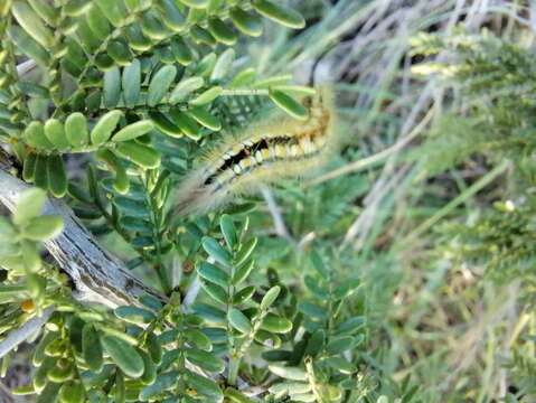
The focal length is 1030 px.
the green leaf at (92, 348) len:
1 cm.
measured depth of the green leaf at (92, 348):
24 cm.
